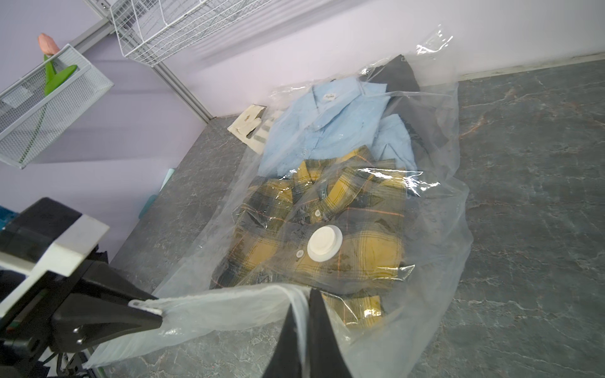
the surface at (303,330) depth (from camera) ... 72 millimeters
the folded yellow plaid shirt near (360,203) camera depth ... 315 millimeters
distance between the folded yellow plaid shirt near (360,203) and the folded light blue shirt near (327,131) ... 174 millimeters
depth separation the dark garment near (403,76) to the surface at (239,70) ... 276 millimeters
distance between the dark garment near (403,76) and the surface at (290,163) ... 272 millimeters
the folded light blue shirt near (327,131) z distance from camera ... 429 millimeters
the surface at (290,163) depth estimate ... 457 millimeters
